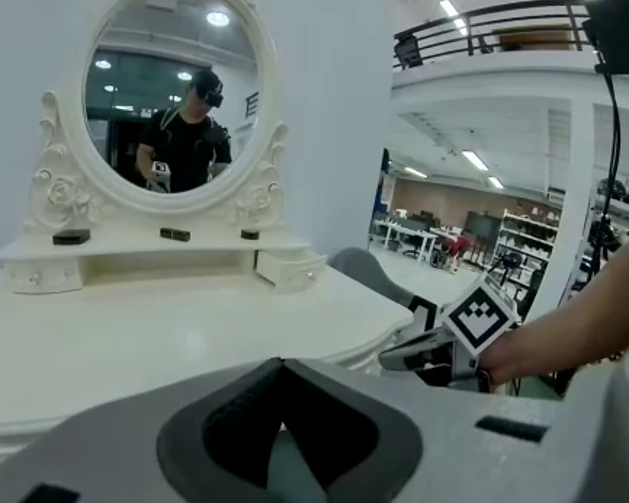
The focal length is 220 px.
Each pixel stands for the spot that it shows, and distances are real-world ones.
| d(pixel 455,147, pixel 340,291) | 5.199 m |
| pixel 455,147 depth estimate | 4.146 m |
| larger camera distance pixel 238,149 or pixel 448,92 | pixel 448,92 |
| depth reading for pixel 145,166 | 0.419 m |
